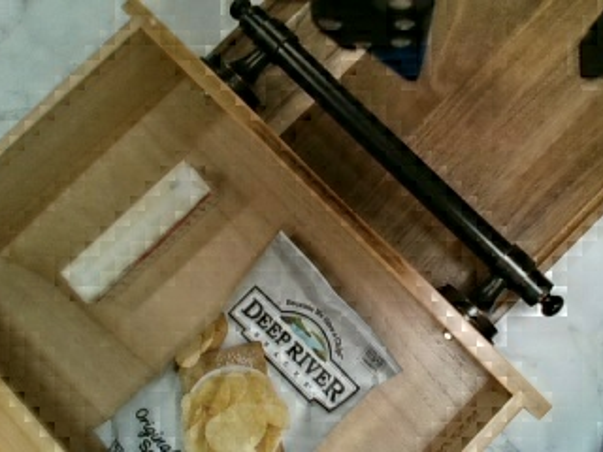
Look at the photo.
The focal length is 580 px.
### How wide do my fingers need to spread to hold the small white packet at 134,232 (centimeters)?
2.9 centimeters.

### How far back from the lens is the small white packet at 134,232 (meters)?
0.401 meters.

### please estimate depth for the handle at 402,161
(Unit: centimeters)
38.3 centimeters.

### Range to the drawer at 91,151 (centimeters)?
43.3 centimeters.

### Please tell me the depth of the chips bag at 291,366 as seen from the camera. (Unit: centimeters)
38.8 centimeters.

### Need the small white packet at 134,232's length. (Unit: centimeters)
11.4 centimeters.

